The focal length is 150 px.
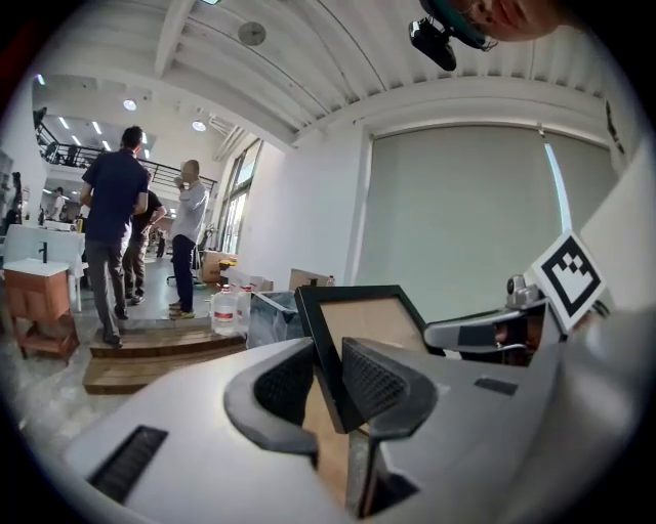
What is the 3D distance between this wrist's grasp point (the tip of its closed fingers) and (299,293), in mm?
45

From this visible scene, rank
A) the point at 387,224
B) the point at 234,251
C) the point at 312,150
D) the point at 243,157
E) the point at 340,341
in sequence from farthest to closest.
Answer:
the point at 243,157 > the point at 234,251 > the point at 312,150 > the point at 387,224 > the point at 340,341

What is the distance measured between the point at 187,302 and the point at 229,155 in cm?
638.6

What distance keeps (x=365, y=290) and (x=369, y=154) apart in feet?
5.84

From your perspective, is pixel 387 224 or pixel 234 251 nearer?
pixel 387 224

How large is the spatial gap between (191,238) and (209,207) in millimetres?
5513

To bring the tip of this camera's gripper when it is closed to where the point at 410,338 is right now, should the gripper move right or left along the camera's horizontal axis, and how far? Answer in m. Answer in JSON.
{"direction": "right", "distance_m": 0.077}

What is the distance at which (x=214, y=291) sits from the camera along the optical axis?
93.24 inches

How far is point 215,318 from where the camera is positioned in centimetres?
137.1

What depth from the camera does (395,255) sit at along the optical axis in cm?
123.7

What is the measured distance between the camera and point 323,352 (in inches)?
4.11

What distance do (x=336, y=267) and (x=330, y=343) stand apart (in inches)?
48.82

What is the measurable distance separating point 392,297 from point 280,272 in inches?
72.26

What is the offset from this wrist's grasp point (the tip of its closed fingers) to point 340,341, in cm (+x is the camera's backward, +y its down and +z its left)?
(-0.4, 0.9, -0.2)

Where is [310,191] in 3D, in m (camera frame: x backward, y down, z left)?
(-1.664, -0.800, 0.205)

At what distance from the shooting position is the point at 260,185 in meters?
2.52

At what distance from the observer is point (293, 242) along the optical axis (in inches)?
69.27

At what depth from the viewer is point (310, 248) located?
1.58m

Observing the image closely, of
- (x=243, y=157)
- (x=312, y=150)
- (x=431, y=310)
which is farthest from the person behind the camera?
(x=243, y=157)

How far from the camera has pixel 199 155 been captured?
14.271ft

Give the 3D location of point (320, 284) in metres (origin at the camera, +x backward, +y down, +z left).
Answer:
(-1.395, 0.201, 0.071)

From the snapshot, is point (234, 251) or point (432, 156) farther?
point (234, 251)

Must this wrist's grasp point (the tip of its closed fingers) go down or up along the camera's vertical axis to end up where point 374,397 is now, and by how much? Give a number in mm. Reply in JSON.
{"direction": "down", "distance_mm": 21}

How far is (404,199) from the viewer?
121.7cm

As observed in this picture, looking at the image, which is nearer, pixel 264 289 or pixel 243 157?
pixel 264 289

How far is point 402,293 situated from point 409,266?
1134 mm

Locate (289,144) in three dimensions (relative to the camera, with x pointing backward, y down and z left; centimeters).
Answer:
(-185.1, -166.4, 54.5)
